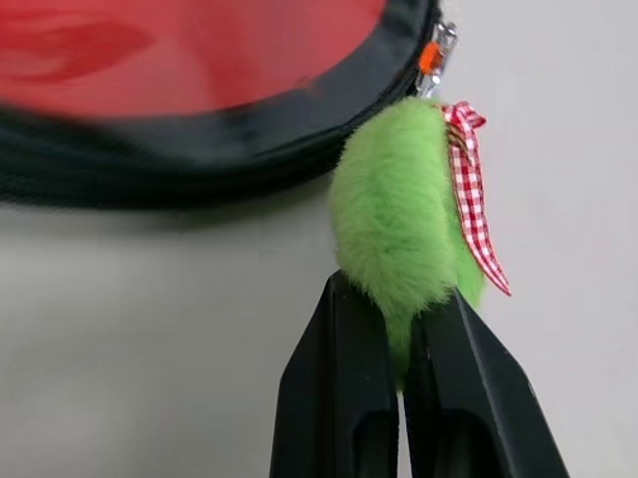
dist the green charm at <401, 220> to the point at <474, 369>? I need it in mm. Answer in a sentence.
It comes to 24 mm.
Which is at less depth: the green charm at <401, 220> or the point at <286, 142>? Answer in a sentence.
I'd say the green charm at <401, 220>.
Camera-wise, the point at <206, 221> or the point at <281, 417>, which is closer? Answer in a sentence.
The point at <281, 417> is closest.
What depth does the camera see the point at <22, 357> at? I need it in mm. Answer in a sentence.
It's 106 mm away.
